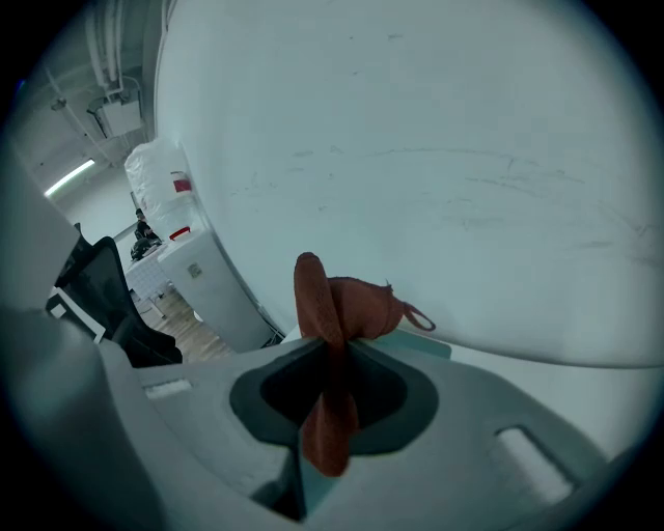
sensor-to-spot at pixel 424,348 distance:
145 mm
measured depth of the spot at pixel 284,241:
290 mm
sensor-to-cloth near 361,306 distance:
111 mm
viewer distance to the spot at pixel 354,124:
118 mm
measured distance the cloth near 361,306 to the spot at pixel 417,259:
87 mm
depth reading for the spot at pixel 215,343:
1093 mm
